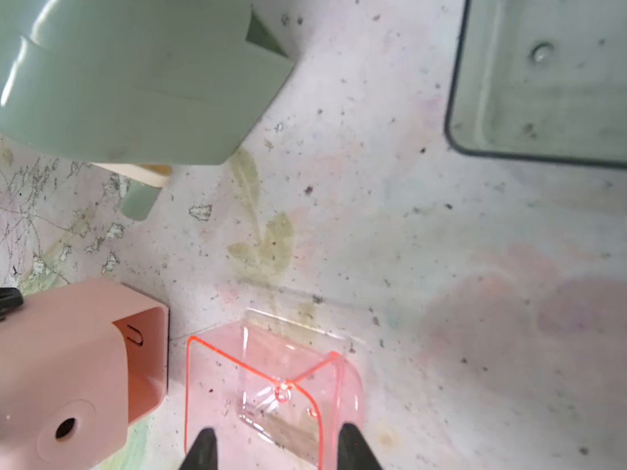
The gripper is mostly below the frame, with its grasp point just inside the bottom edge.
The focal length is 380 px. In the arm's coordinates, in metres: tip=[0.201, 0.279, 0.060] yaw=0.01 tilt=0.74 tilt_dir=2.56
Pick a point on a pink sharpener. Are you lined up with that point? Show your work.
Pink sharpener: at (59, 373)
Where the gripper would land, going straight down: (358, 377)
Error right in the image ≈ -0.091 m
Error up in the image ≈ -0.003 m
Image right, in the arm's axes = (cos(yaw), sin(yaw)) = (cos(0.01), sin(0.01)) = (1.000, 0.010)
Image up, in the arm's axes = (-sin(yaw), cos(yaw)) = (-0.010, 1.000)
Move = error right × image right + error up × image up = -0.091 × (1.000, 0.010) + (-0.003) × (-0.010, 1.000) = (-0.091, -0.004) m
Target = tip + move = (0.201, 0.279) + (-0.091, -0.004) = (0.110, 0.275) m
Length of the move = √((-0.091)² + (-0.004)²) = 0.091 m
Lined up (within 0.02 m)? 0.091 ≥ 0.02, so no
